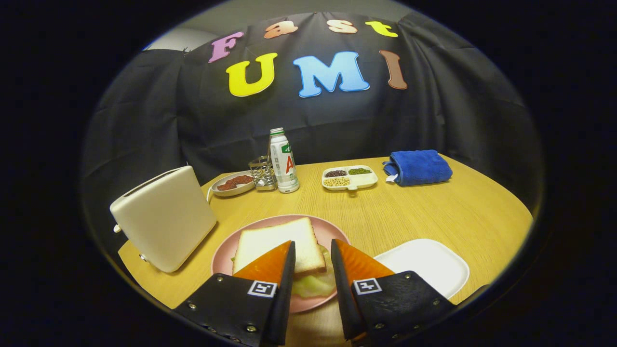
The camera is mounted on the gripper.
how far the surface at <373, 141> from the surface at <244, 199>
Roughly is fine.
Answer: 675 mm.
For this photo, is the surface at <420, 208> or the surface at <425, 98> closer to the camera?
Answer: The surface at <420, 208>.
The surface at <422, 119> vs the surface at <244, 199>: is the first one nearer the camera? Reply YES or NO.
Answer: NO.
